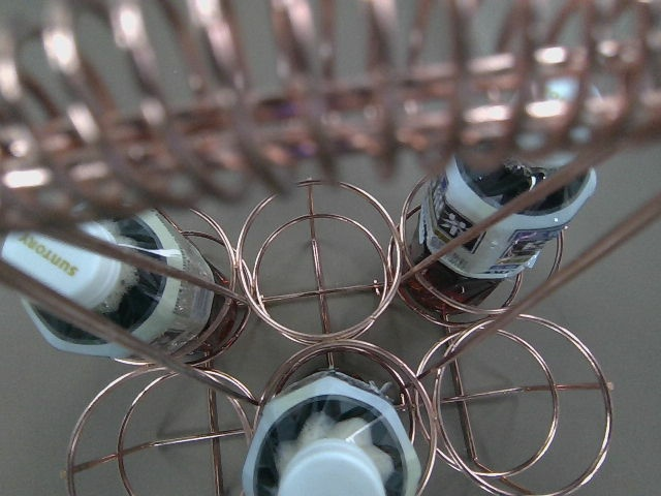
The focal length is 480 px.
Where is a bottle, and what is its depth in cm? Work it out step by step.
Pixel: (358, 431)
Endpoints: (255, 433), (405, 433)
Size in the image = 405 - 255 = 150 px
Actual size ≈ 5.3 cm
Depth = focal length × actual size / size in the image = 480 × 5.3 / 150 = 17.0 cm
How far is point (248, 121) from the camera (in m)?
0.112
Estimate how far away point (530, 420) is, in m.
0.337
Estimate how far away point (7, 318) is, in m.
0.350
